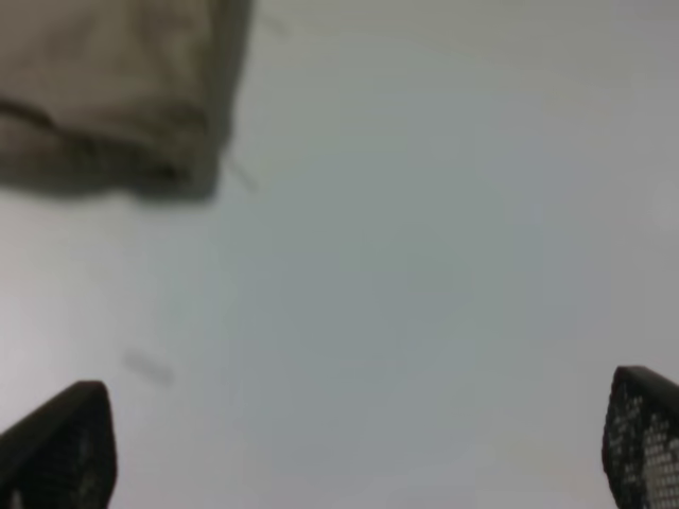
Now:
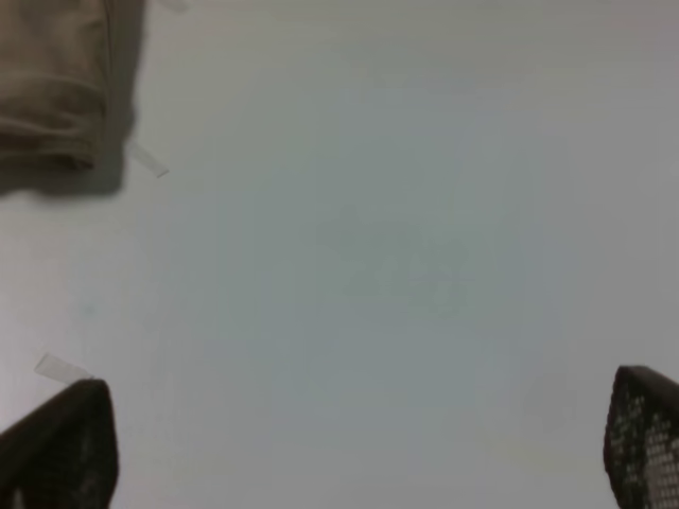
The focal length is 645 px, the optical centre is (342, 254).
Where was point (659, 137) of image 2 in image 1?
out of view
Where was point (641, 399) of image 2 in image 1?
on the gripper
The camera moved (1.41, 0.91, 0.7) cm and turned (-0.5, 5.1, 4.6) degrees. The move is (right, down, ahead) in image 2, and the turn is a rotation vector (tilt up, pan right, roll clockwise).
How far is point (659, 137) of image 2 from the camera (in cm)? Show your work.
Same point in image 1: out of view, so can't triangulate
Estimated depth ≈ 46.2 cm
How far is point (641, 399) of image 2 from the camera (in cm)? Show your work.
Same point in image 1: it moves with the camera, so can't triangulate
Estimated depth ≈ 10.4 cm
